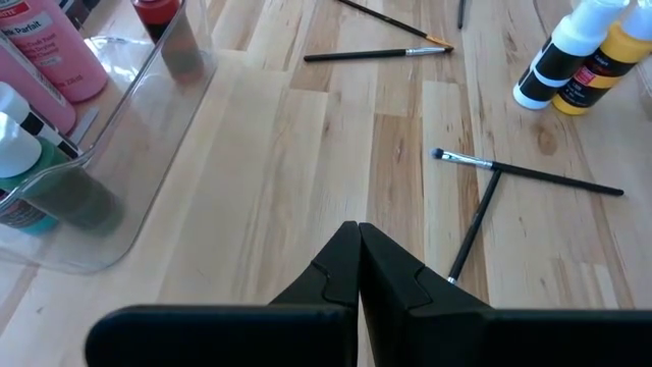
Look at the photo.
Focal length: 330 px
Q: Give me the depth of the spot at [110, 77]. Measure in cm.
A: 31.6 cm
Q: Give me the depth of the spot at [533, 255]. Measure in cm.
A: 24.0 cm
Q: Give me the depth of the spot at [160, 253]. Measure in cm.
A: 23.5 cm
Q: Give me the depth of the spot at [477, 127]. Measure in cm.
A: 29.6 cm
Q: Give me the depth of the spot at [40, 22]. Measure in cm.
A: 23.9 cm
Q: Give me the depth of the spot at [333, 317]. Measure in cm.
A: 3.5 cm
